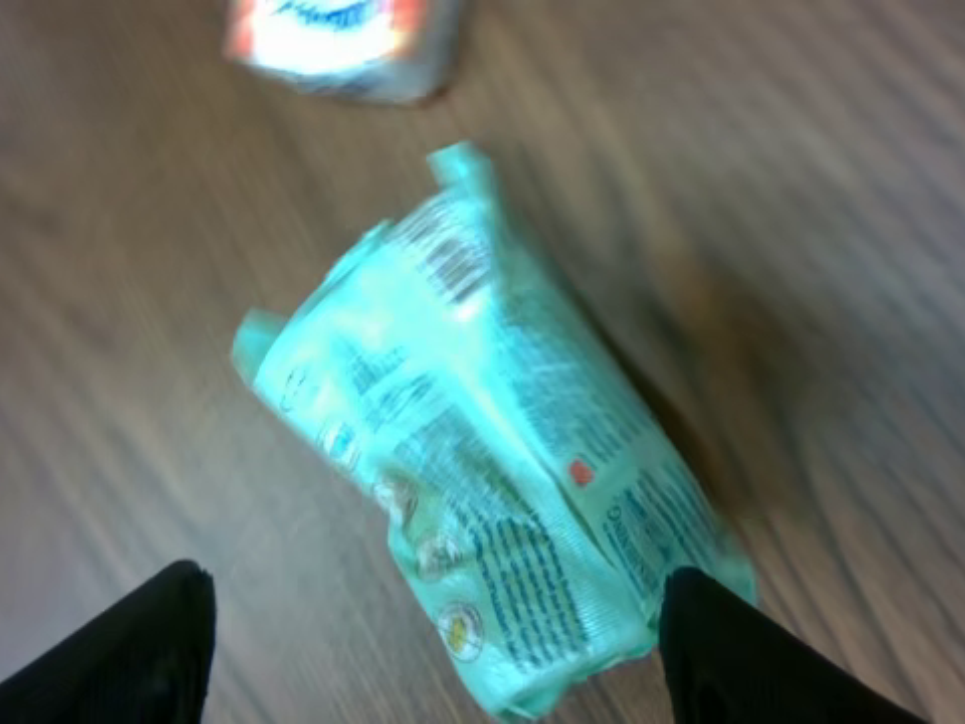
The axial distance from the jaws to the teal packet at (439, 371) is 0.065 metres.
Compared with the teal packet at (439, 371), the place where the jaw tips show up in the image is lower.
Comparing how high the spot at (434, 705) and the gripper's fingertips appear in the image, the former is lower.
